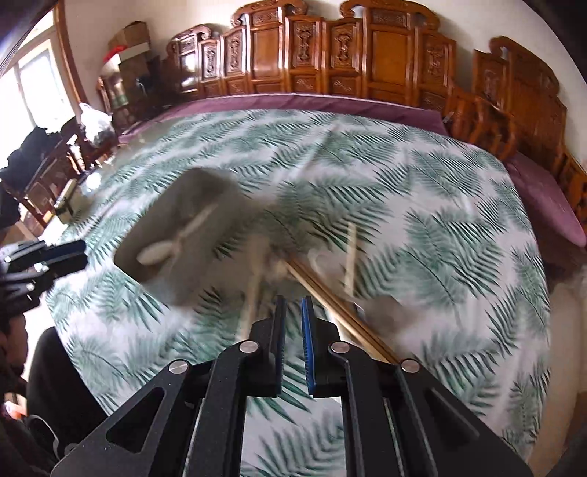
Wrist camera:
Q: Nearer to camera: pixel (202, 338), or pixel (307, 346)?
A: pixel (307, 346)
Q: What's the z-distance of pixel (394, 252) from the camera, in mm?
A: 271
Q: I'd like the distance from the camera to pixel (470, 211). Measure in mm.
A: 300
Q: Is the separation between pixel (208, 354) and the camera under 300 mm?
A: yes
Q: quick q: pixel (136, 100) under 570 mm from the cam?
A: no
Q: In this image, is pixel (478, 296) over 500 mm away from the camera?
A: no
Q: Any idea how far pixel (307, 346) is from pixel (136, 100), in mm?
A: 2079
